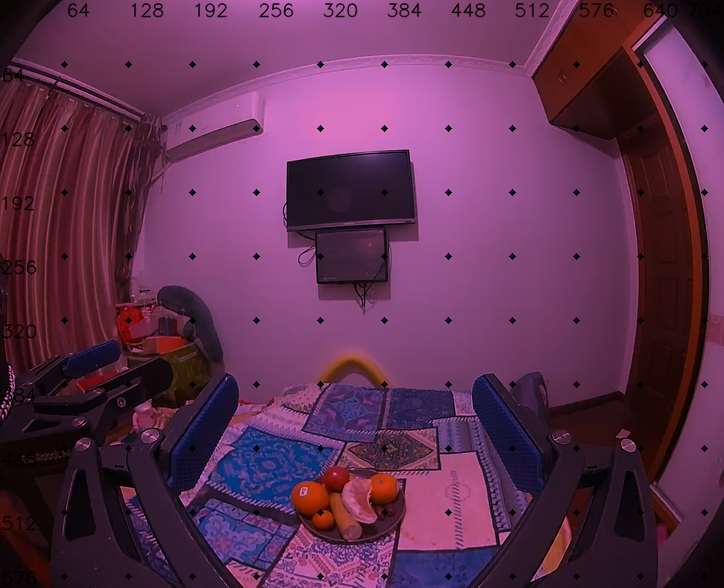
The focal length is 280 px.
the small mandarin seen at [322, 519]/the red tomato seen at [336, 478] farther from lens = the red tomato
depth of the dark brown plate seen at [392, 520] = 0.360 m
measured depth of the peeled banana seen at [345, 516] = 0.348 m
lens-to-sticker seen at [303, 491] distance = 0.387 m
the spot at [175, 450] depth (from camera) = 0.070 m
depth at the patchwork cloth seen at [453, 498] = 0.407 m
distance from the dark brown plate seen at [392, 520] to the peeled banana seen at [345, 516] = 0.085 m
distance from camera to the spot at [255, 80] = 1.527 m
